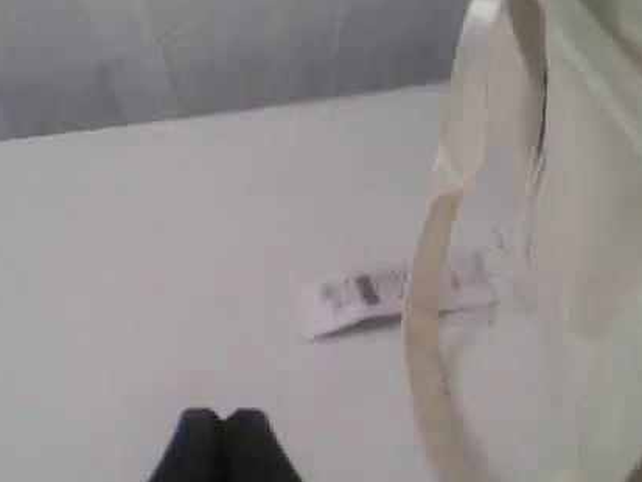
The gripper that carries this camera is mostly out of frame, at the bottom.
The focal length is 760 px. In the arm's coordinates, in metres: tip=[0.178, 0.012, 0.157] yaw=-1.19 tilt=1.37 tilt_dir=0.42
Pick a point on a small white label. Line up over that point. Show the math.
Small white label: pixel (380, 296)
Spot straight below the gripper: below the picture
Offset right in the picture ≈ 0.064 m
Offset up in the picture ≈ 0.265 m
Picture right, in the arm's axes = (cos(yaw), sin(yaw)) = (cos(-1.19), sin(-1.19)) = (0.372, -0.928)
Picture up, in the arm's axes = (-sin(yaw), cos(yaw)) = (0.928, 0.372)
Move = offset right × picture right + offset up × picture up = 0.064 × (0.372, -0.928) + 0.265 × (0.928, 0.372) = (0.270, 0.039) m
Goal = tip + move = (0.178, 0.012) + (0.270, 0.039) = (0.448, 0.051) m
Distance to move = √(0.270² + 0.039²) = 0.273 m
Lined up to begin with (within 0.02 m)? 0.273 ≥ 0.02, so no
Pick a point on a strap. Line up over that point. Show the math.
Strap: pixel (425, 314)
Spot straight below the gripper: below the picture
Offset right in the picture ≈ 0.085 m
Offset up in the picture ≈ 0.247 m
Picture right, in the arm's axes = (cos(yaw), sin(yaw)) = (cos(-1.19), sin(-1.19)) = (0.372, -0.928)
Picture up, in the arm's axes = (-sin(yaw), cos(yaw)) = (0.928, 0.372)
Move = offset right × picture right + offset up × picture up = 0.085 × (0.372, -0.928) + 0.247 × (0.928, 0.372) = (0.261, 0.013) m
Goal = tip + move = (0.178, 0.012) + (0.261, 0.013) = (0.439, 0.025) m
Distance to move = √(0.261² + 0.013²) = 0.261 m
Lined up to begin with (within 0.02 m)? 0.261 ≥ 0.02, so no
